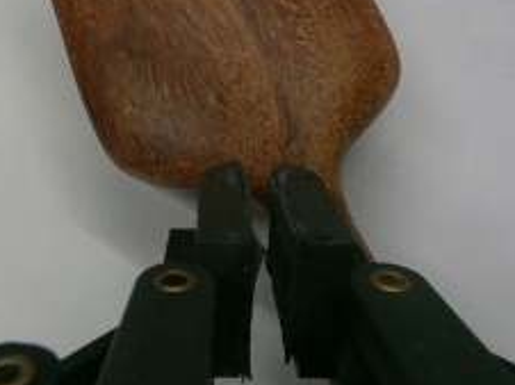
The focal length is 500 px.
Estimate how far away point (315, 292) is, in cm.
7.1
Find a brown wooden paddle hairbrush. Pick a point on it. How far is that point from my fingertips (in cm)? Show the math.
Where the fingertips would meet: at (252, 201), depth ~ 11.2 cm
Brown wooden paddle hairbrush: at (233, 53), depth ~ 11.7 cm
Ahead = object depth - fingertip depth = 11.7 - 11.2 = 0.5 cm
Right of the fingertips ~ -0.4 cm
Down from the fingertips ~ -3.5 cm
Distance = sqrt(ahead**2 + right**2 + down**2) = sqrt(0.5**2 + (-0.4)**2 + (-3.5)**2) = 3.6 cm
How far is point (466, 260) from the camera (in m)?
0.131
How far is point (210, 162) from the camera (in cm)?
10.0
